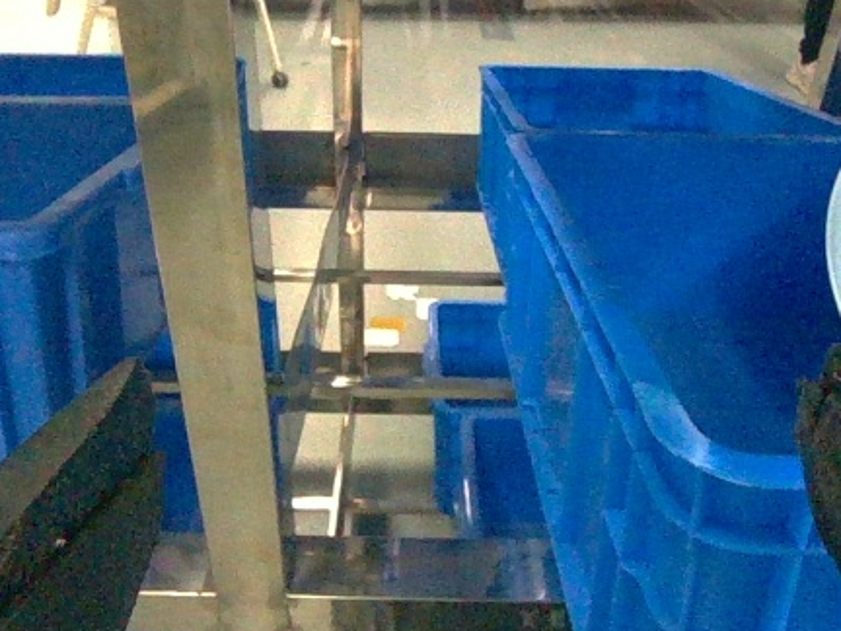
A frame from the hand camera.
Along the gripper's axis, how far is the blue tray at (695,480) ahead of the jaws in mm? No need to be exact.

92

How far is the blue tray at (695,480) laterally from where the fingertips are in mm? No need to be exact. Use signs: + is right.

79

To have my jaws aim straight at the blue tray at (695,480), which way in my camera view: up or down?

down

